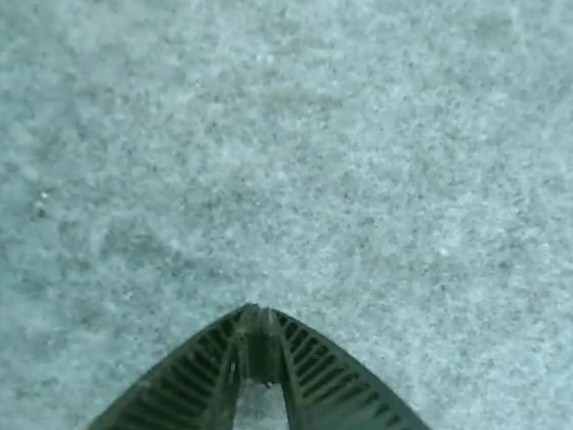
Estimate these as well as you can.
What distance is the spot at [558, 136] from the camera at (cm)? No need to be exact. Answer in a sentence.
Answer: It's roughly 14cm from the lens.
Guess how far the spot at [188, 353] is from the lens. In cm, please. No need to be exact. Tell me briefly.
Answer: 10cm or so.
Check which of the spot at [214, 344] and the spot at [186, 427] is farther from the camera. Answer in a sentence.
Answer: It's the spot at [214, 344].
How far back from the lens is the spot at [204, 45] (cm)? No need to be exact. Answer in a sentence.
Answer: The depth is 13cm.
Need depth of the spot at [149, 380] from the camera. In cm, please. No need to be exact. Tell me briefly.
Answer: Approximately 9cm.
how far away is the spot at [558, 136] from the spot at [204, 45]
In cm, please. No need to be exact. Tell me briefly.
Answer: Roughly 11cm in a straight line.
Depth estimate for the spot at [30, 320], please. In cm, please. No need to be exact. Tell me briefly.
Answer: Looks like 12cm.
